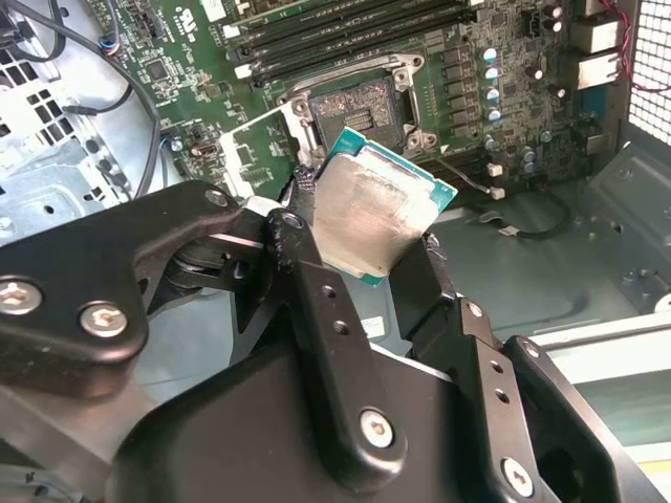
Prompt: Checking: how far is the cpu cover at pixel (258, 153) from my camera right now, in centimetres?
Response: about 31.2 cm

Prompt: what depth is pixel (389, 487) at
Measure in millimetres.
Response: about 61 mm

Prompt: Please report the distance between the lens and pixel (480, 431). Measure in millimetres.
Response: about 73 mm

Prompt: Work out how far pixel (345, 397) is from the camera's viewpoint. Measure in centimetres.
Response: about 6.4 cm

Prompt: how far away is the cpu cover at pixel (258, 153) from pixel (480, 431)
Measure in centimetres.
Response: about 27.3 cm

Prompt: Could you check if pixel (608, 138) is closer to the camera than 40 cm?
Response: yes

